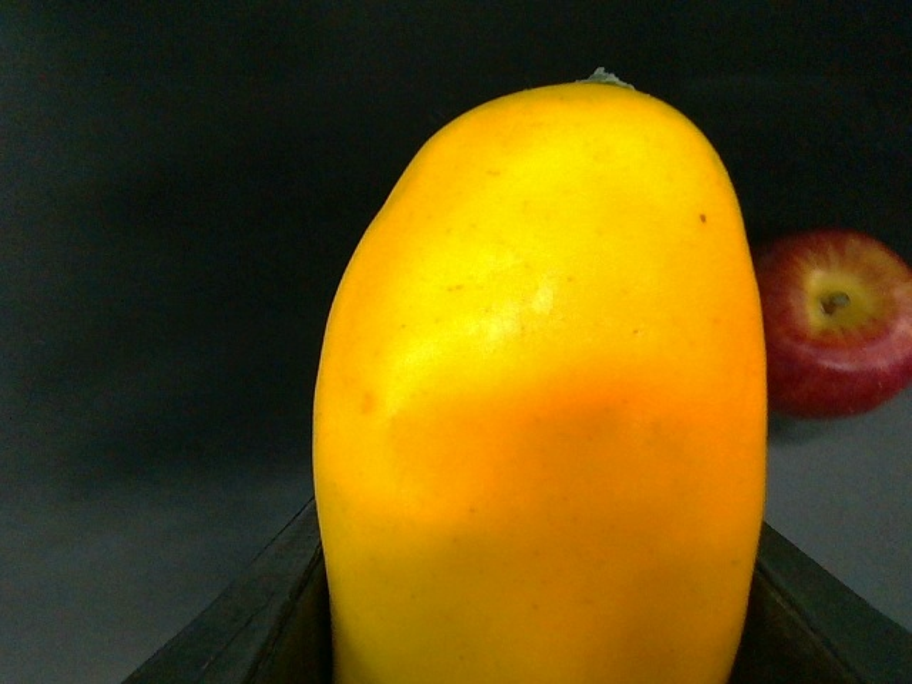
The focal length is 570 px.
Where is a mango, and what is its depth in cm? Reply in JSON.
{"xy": [543, 371], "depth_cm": 5.9}
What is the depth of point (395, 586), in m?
0.06
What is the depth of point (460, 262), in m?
0.06
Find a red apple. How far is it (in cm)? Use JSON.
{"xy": [834, 321], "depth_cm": 18.9}
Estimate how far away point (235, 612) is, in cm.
6.9
